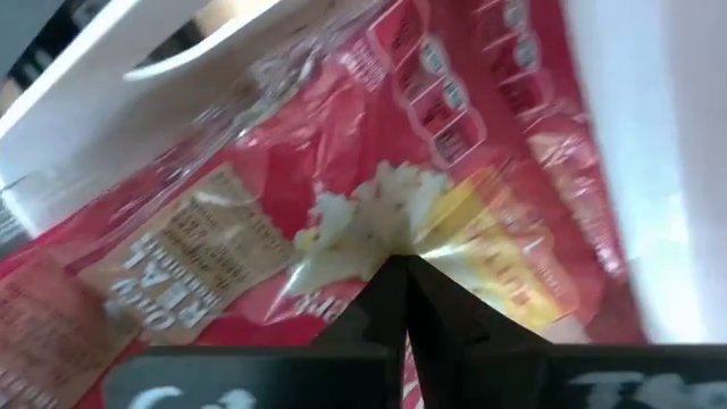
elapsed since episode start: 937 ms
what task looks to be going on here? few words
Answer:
Probably picking or placing a packaged snack
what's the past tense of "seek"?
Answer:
The past tense of "seek" is "sought".
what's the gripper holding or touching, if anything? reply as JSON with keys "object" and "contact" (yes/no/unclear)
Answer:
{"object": "red plastic package", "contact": "unclear"}
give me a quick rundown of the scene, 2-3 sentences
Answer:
A shiny red plastic package with beige label panels and a picture of what looks like popcorn fills most of the view. It sits between the white walls of what looks like a bin, one of which has a slot in it. Dark gripper parts stick up from the bottom edge, and the image is a bit blurry.
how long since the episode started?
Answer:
It has been 937 ms since the episode started.
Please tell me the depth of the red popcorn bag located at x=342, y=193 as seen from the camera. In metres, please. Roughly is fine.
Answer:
approximately 0.10 m
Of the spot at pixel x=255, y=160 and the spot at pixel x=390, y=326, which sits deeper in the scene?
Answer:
the spot at pixel x=255, y=160
